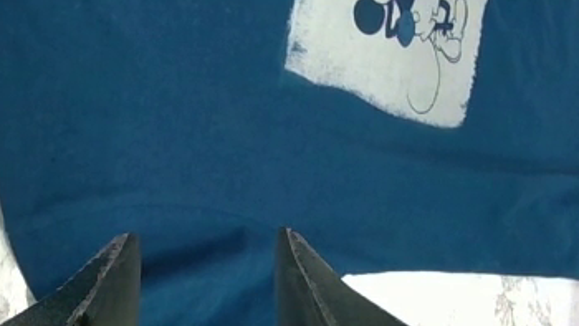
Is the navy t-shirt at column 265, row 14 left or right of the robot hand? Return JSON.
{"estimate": "right"}
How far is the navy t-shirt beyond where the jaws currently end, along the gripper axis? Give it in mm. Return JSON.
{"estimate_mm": 232}
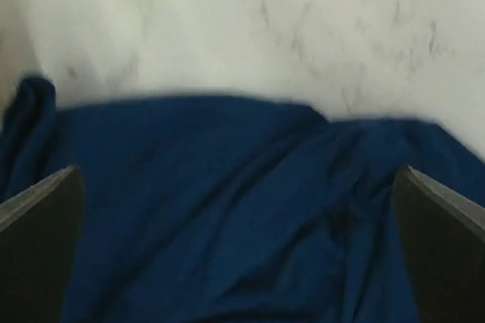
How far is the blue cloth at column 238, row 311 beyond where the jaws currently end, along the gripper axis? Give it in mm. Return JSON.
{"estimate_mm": 44}
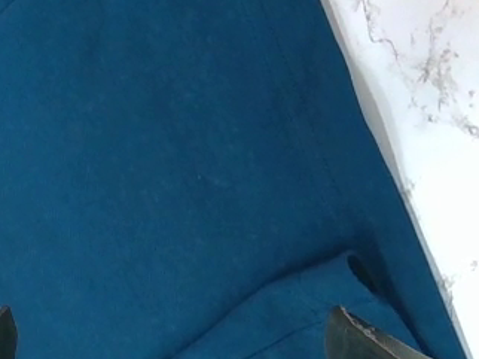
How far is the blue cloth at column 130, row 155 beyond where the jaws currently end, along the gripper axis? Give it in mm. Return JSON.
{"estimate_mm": 106}
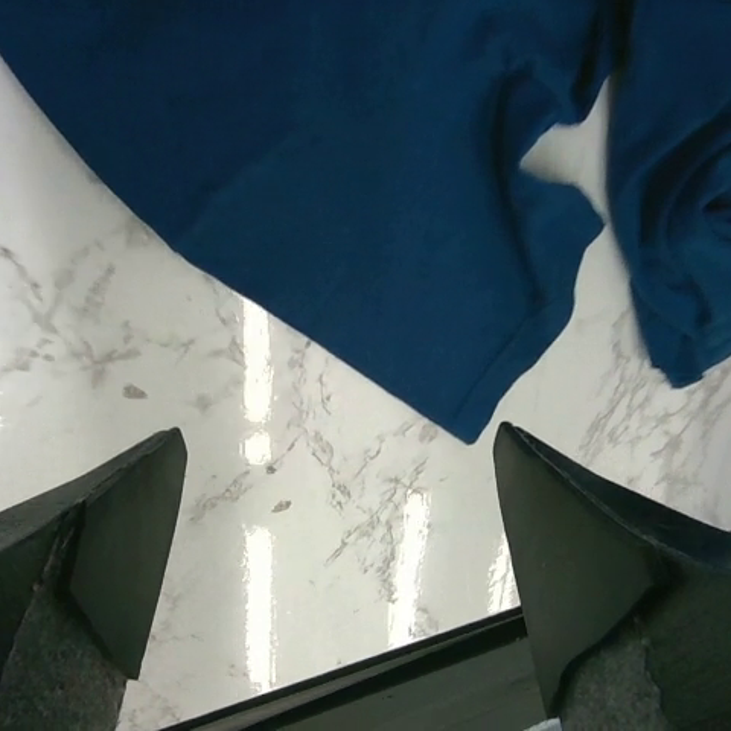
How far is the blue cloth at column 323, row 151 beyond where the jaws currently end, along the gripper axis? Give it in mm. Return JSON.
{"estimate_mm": 155}
